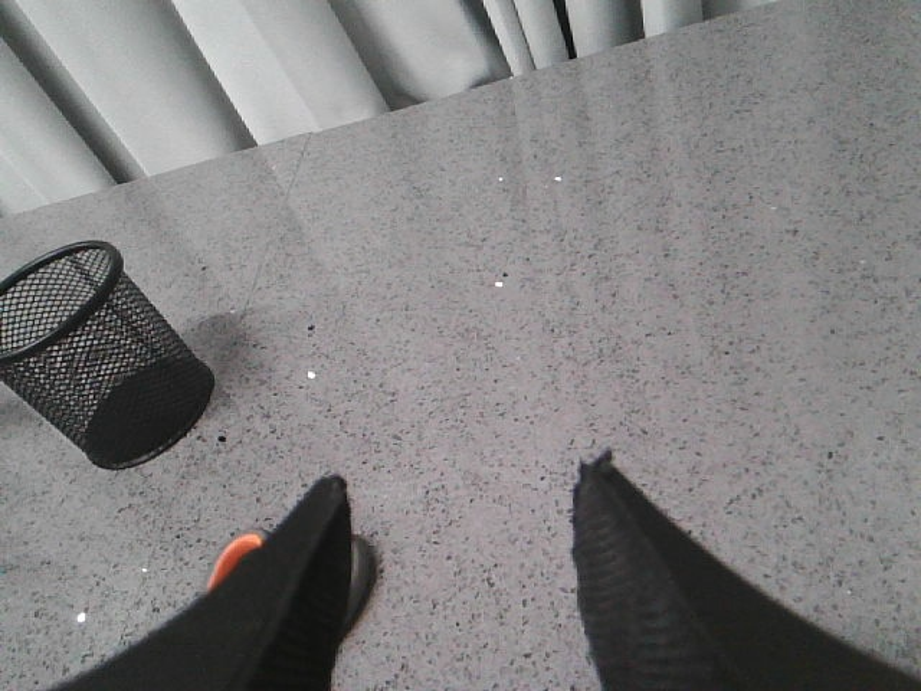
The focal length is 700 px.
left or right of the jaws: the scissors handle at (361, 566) left
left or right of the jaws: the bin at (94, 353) left
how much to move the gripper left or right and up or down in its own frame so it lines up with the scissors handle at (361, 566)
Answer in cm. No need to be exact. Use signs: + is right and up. -4, -13
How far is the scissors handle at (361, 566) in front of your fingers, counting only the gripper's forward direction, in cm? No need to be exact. 15
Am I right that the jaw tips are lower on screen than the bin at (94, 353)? Yes.
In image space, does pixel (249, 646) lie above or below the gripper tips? Below.
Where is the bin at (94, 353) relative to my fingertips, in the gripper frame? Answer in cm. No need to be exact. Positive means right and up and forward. -18, -6, 23
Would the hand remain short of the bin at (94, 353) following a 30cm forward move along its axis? No.
